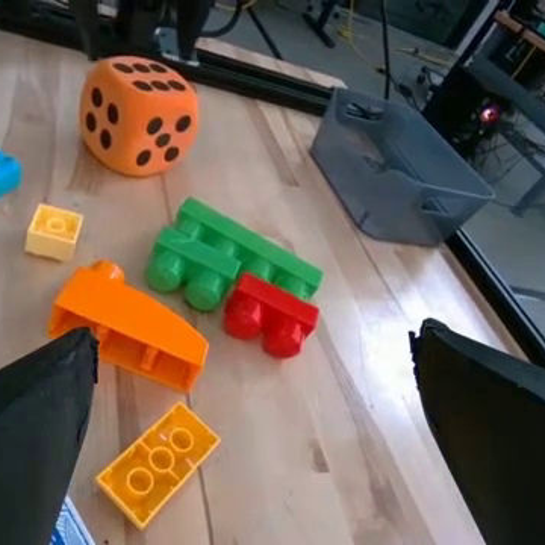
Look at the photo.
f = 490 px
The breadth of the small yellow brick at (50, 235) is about 3.2 cm.
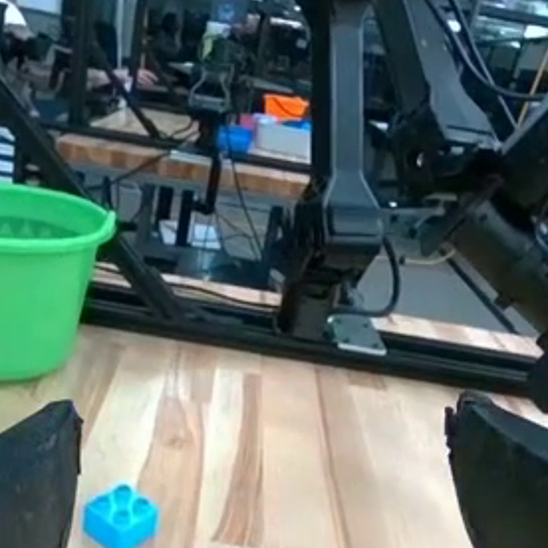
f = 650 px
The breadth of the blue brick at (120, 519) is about 3.6 cm.
